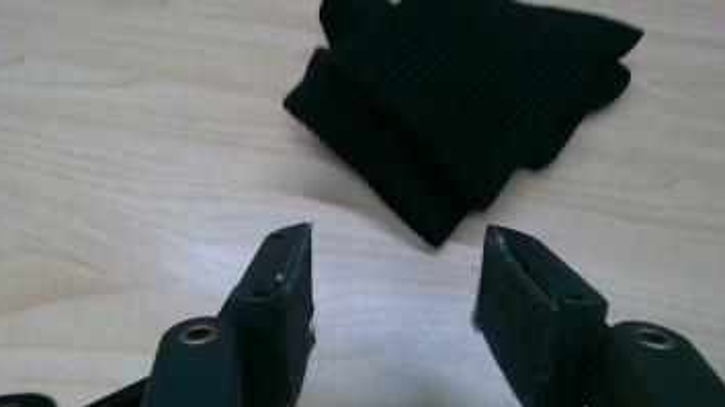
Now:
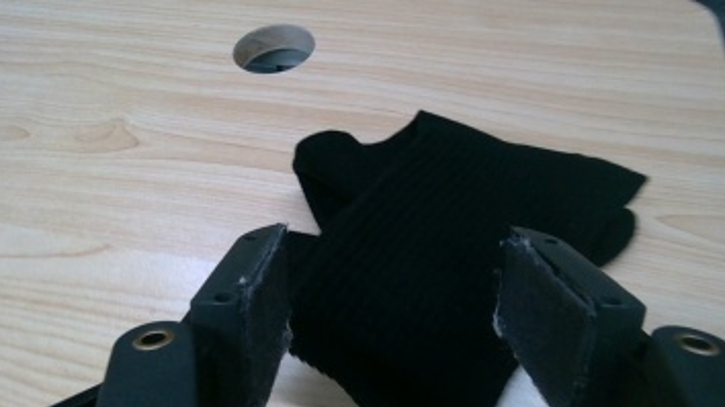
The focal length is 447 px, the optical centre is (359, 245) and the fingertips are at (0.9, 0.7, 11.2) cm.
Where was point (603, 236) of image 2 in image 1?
[596, 79]
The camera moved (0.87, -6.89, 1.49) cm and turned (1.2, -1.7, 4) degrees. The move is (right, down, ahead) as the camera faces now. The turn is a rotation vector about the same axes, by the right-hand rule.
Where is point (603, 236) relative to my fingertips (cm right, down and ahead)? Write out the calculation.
Match in image 1: (596, 79)
Lens distortion: small
Without the rotation = (596, 79) rotated by (-1.2, 1.7, -4) degrees = (599, 70)
Shift in y = 70 - 236 = -166 px
Pixels from centre = 70 - 245 = -175 px
Depth = (focal length · move down - pixels from centre · move ahead) / shift = (447 · (-6.89) - (-175) · 1.49) / (-166) = (-3079.83 - (-260.75)) / (-166) = -2819.08 / (-166) = 17.0 cm
Right of the camera = (x - centre x) · depth / focal length = (603 - 359) · 17.0 / 447 = 9.3 cm
Down from the camera = (y - centre y) · depth / focal length = (236 - 245) · 17.0 / 447 = -0.3 cm
Offset = (right, down, depth) - fingertips = (9.3, -0.3, 17.0) - (0.9, 0.7, 11.2) = (8.4, -1.0, 5.8) cm
Between the fingers? no
